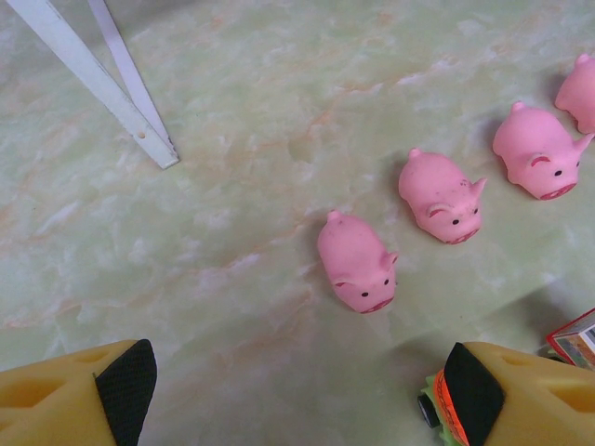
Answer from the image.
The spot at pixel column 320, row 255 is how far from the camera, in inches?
The estimated depth of the spot at pixel column 320, row 255 from the camera is 7.0 in.
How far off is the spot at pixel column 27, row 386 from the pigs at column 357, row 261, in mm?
The distance separating the pigs at column 357, row 261 and the spot at pixel column 27, row 386 is roughly 124 mm.
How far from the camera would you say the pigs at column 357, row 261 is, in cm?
The range from the camera to the pigs at column 357, row 261 is 16.4 cm.
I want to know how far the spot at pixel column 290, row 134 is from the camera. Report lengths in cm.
The camera sees the spot at pixel column 290, row 134 at a depth of 22.5 cm.
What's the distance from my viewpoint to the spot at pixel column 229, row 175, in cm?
The spot at pixel column 229, row 175 sits 22.0 cm from the camera.
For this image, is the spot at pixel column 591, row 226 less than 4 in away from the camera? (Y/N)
N.
